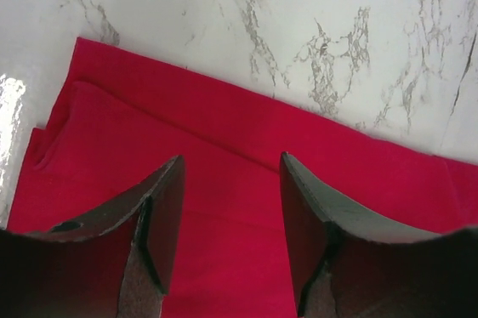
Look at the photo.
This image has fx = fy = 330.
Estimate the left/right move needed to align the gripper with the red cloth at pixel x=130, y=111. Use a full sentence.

The left-right offset of the red cloth at pixel x=130, y=111 with respect to the end effector is 2.4 in to the left.

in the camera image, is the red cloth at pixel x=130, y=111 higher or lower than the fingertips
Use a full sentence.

The red cloth at pixel x=130, y=111 is higher in the camera image.

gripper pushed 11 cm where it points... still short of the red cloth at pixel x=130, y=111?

no

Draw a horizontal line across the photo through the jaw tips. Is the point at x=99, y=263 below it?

Yes.

